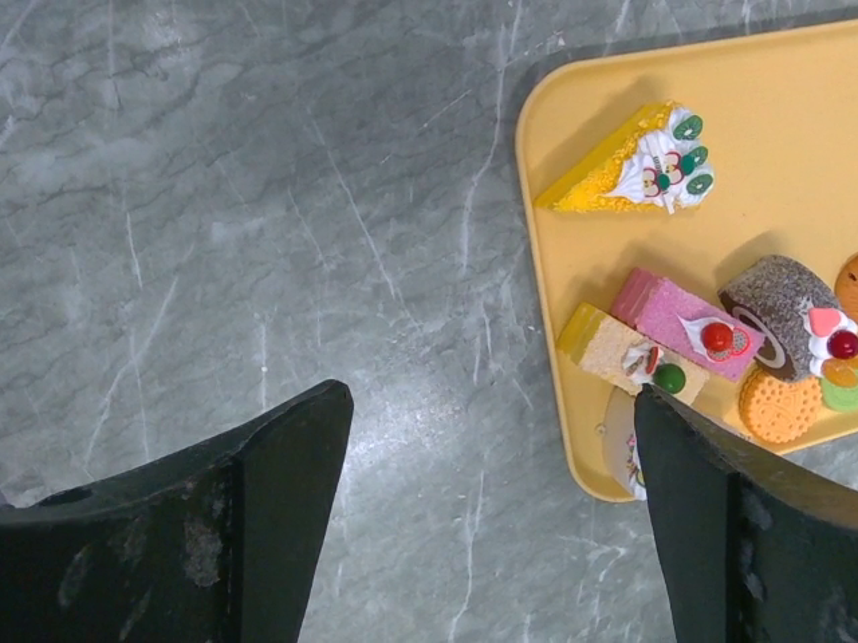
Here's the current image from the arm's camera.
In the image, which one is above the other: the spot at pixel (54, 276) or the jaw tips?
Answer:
The spot at pixel (54, 276).
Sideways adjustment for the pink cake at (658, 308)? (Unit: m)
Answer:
Right by 0.071 m.
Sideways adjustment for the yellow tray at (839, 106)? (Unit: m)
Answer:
Right by 0.173 m.
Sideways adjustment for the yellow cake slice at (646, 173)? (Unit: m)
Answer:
Right by 0.061 m.
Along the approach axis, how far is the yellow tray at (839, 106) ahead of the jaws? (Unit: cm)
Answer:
19.6 cm.
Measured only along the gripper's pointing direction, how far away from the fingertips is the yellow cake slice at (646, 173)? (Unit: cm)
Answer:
12.1 cm.
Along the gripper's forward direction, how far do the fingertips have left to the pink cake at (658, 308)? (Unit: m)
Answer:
0.092 m.
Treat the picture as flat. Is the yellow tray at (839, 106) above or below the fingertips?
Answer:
Above.
